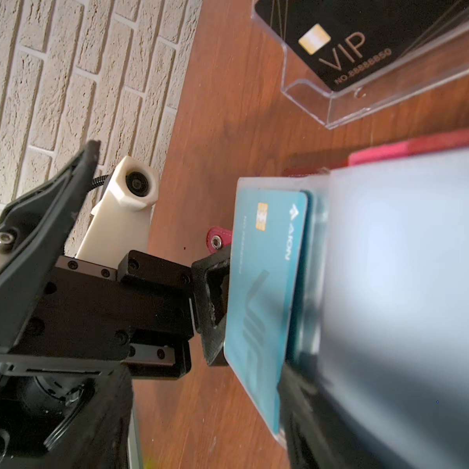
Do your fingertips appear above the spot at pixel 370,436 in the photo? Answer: yes
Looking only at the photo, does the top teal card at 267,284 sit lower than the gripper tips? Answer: no
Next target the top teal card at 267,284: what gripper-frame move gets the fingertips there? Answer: 2.6 cm to the right, 2.2 cm up, 2.3 cm forward
